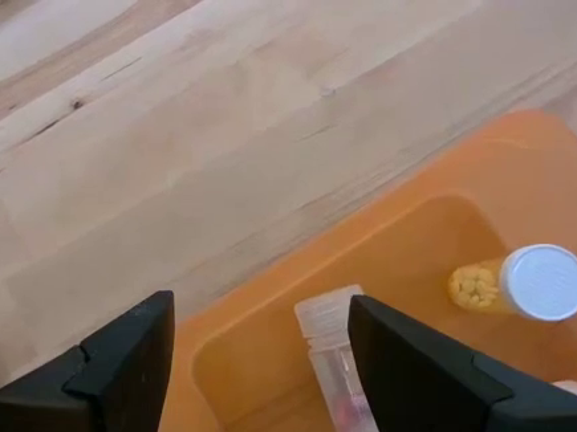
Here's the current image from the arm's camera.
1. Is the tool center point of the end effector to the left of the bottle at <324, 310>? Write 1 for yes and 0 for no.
1
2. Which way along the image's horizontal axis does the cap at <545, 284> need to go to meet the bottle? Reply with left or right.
left
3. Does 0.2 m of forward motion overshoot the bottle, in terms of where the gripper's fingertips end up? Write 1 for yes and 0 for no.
1
